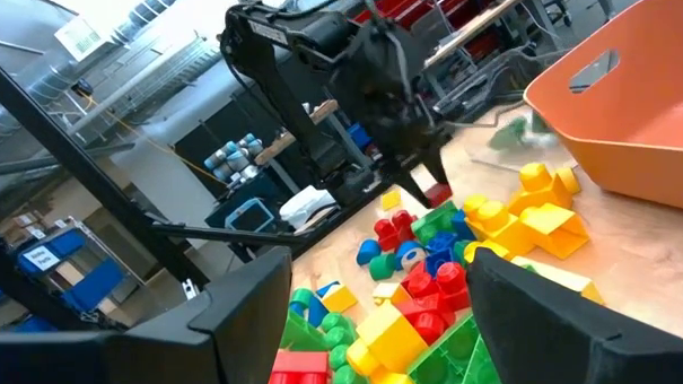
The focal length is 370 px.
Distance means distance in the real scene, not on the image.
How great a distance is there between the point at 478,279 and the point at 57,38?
4193mm

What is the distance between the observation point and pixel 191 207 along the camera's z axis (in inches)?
179.41

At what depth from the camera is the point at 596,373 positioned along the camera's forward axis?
0.057m

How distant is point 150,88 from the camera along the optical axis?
412.3 centimetres

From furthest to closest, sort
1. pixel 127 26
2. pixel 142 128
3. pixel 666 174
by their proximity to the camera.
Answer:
1. pixel 142 128
2. pixel 127 26
3. pixel 666 174

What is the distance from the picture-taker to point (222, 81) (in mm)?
4554

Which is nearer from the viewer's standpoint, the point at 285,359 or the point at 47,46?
the point at 285,359

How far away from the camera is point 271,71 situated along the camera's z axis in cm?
64.1

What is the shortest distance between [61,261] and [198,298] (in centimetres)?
465.7

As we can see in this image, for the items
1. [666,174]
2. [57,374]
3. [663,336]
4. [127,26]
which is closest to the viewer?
[57,374]

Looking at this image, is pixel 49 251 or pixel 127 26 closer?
pixel 127 26

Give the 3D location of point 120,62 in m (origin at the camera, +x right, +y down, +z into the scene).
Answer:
(-2.261, -1.320, 3.766)

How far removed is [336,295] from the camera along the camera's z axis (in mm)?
476

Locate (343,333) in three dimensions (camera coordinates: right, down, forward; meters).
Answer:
(0.002, 0.149, 0.381)

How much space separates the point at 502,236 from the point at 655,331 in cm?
30.7

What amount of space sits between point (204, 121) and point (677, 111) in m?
4.465

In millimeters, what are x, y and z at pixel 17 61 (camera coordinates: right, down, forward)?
(-2909, -1170, 3330)

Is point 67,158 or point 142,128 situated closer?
point 67,158

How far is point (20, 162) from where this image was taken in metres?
3.487

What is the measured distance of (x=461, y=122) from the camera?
76.8cm

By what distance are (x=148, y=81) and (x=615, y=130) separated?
4.565 meters

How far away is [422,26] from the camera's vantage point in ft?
10.878
